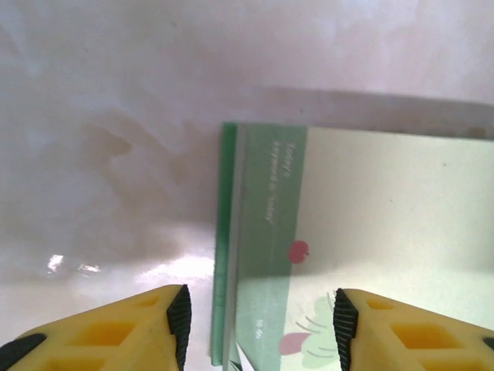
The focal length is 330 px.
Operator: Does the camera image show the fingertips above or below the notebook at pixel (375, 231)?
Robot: The fingertips appear below the notebook at pixel (375, 231) in the camera image.
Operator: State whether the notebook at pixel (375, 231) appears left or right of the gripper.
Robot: Right!
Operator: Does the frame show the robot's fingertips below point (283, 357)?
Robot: No.
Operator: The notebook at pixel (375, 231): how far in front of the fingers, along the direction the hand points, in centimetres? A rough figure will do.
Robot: 2 cm from the fingertips.
